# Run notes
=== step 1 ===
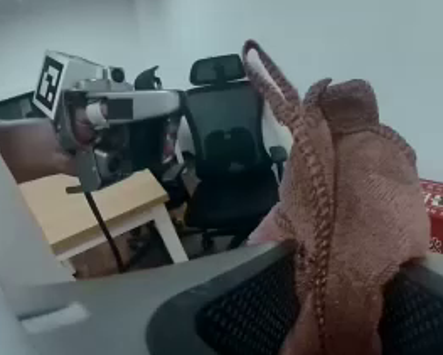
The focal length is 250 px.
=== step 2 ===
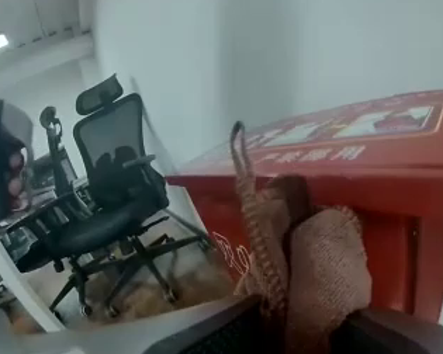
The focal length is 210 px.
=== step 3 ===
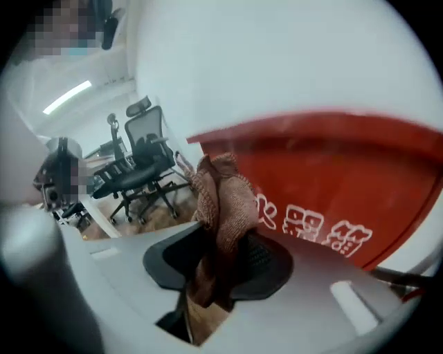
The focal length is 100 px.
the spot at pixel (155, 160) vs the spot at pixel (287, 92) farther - the spot at pixel (155, 160)
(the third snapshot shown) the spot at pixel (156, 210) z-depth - 90 centimetres
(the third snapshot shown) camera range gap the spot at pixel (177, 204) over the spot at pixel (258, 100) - 70 centimetres
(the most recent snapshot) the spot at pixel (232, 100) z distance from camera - 30 centimetres
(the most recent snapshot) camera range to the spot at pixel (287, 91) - 18 centimetres
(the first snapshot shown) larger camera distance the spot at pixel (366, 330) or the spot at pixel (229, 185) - the spot at pixel (229, 185)
